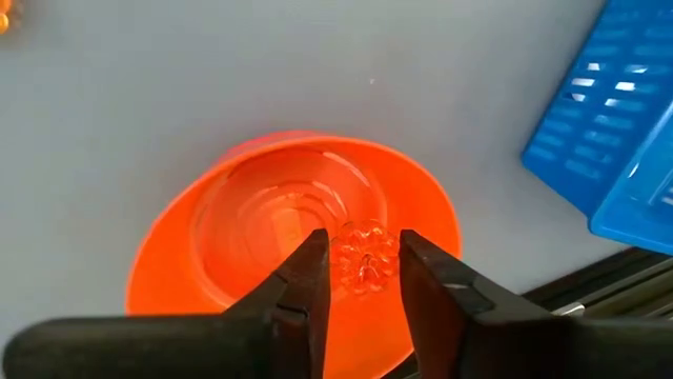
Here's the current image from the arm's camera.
Need depth of the orange bowl @ x=210, y=263 from the camera. Answer: 14.8 cm
Need depth of the spot at pixel x=231, y=260 from the camera. Answer: 15.2 cm
Need depth of the spot at pixel x=620, y=78 from the camera. Answer: 14.0 cm
Need depth of the spot at pixel x=33, y=281 from the camera. Answer: 13.7 cm
Need depth of the spot at pixel x=490, y=144 from the camera. Answer: 17.1 cm
Need depth of the spot at pixel x=272, y=40 from the camera. Answer: 12.5 cm
